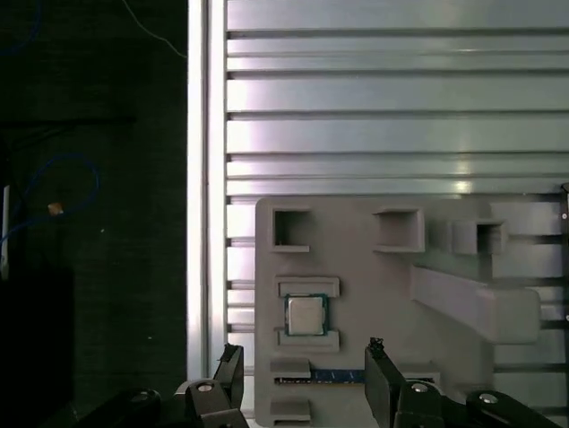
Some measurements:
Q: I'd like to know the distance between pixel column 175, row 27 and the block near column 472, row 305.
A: 1.333m.
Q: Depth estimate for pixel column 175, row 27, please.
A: 1.227m.
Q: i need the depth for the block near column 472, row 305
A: 0.204m.
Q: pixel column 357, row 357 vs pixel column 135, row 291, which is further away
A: Pixel column 135, row 291.
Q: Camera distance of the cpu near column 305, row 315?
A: 0.310m.
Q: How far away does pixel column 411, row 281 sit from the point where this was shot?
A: 0.323m.
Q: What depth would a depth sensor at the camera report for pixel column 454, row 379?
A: 0.320m.
